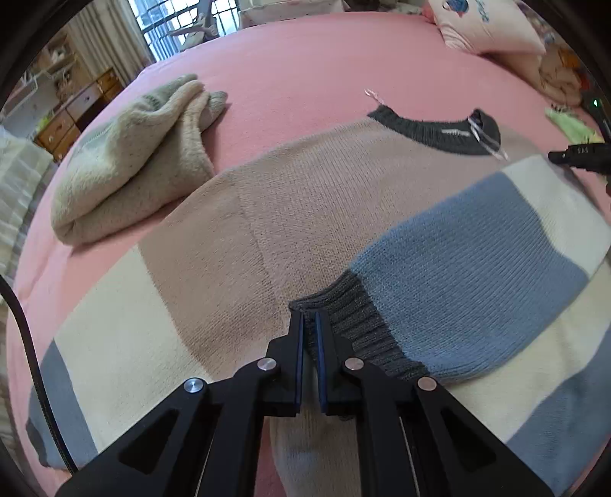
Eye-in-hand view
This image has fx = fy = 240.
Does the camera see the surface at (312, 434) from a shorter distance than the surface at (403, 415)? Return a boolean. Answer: False
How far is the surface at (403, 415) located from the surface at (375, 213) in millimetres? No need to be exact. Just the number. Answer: 119
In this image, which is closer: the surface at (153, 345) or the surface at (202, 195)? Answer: surface at (153, 345)
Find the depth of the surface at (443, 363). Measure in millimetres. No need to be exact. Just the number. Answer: 99
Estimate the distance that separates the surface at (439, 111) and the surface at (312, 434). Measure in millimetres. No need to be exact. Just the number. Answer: 335
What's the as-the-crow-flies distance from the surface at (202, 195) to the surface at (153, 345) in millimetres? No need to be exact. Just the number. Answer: 114
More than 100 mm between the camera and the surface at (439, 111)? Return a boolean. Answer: True
